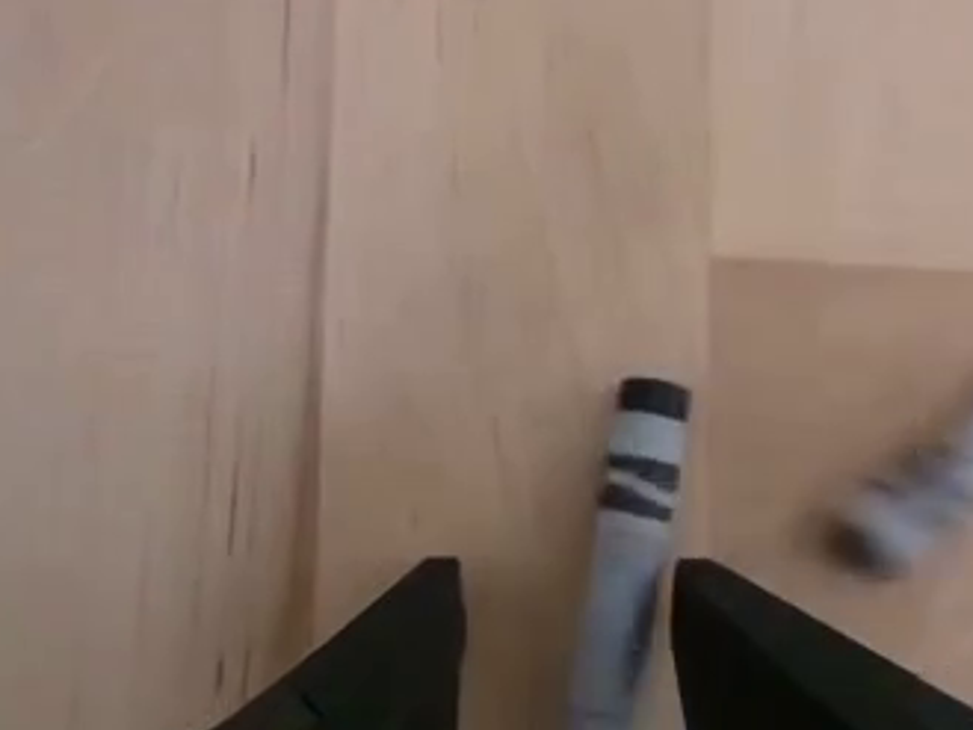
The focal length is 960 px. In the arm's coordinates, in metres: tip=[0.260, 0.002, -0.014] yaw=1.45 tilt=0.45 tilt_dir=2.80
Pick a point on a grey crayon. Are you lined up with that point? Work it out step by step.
Grey crayon: at (953, 474)
Spot straight below the gripper: (578, 596)
Offset right in the image ≈ 0.044 m
Offset up in the image ≈ 0.013 m
Image right, in the arm's axes = (cos(yaw), sin(yaw)) = (cos(1.45), sin(1.45)) = (0.121, 0.993)
Image up, in the arm's axes = (-sin(yaw), cos(yaw)) = (-0.993, 0.121)
Move = offset right × image right + offset up × image up = 0.044 × (0.121, 0.993) + 0.013 × (-0.993, 0.121) = (-0.008, 0.045) m
Goal = tip + move = (0.260, 0.002) + (-0.008, 0.045) = (0.252, 0.047) m
Length of the move = √((-0.008)² + 0.045²) = 0.046 m
Lined up (within 0.02 m)? 0.046 ≥ 0.02, so no
